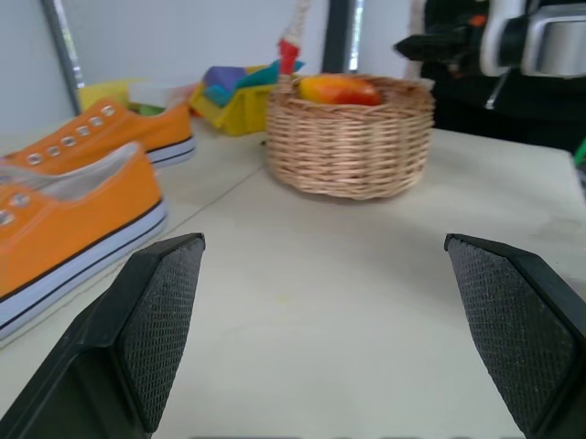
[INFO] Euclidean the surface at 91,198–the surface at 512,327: 0.303 meters
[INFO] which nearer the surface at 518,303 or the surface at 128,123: the surface at 518,303
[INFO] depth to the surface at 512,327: 0.074 meters
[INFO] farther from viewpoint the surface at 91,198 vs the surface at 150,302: the surface at 91,198
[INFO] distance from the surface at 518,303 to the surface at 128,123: 0.438 meters
